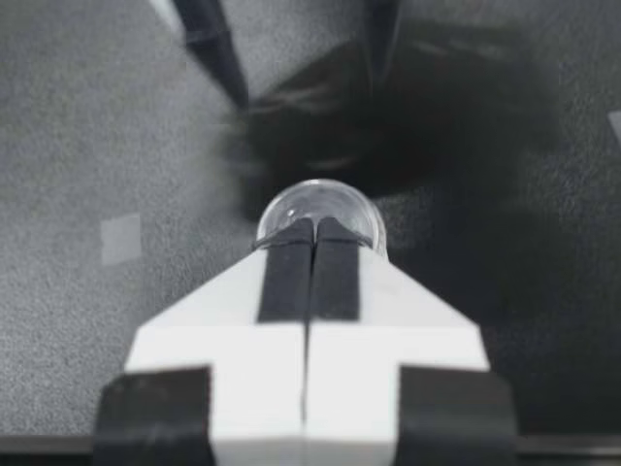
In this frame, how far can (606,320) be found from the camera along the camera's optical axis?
0.218 meters

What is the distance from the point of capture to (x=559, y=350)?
0.218 m

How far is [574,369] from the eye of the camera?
8.47 inches

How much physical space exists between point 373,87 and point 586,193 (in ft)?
0.321

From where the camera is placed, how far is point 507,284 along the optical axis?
23.0 cm

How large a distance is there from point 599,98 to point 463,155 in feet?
0.189

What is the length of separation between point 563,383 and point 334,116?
5.53 inches

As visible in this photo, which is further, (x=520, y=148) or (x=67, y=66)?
(x=67, y=66)

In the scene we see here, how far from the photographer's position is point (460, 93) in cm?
26.0

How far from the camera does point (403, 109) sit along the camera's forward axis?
26.3 centimetres

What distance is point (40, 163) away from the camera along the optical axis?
0.967 ft

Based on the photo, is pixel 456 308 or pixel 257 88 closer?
pixel 456 308

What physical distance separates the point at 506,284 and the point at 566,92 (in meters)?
0.085

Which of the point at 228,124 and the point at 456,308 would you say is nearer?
the point at 456,308

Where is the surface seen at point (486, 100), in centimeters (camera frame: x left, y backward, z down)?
(-7.4, -25.6, -5.9)

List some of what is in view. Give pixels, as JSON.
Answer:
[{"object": "cup", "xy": [315, 208]}]

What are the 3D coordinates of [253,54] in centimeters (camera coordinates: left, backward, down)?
(2.5, -28.8, -8.7)

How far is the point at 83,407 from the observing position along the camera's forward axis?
0.249 metres
